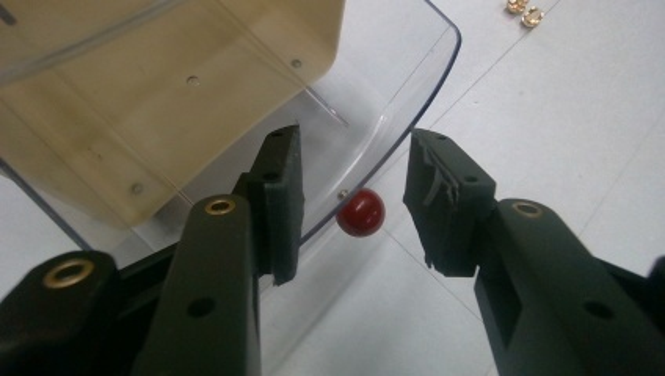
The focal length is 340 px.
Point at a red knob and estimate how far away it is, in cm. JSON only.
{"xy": [361, 212], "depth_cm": 12.0}
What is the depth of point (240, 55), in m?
0.17
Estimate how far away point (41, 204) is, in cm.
15.2
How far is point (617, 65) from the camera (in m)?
0.21
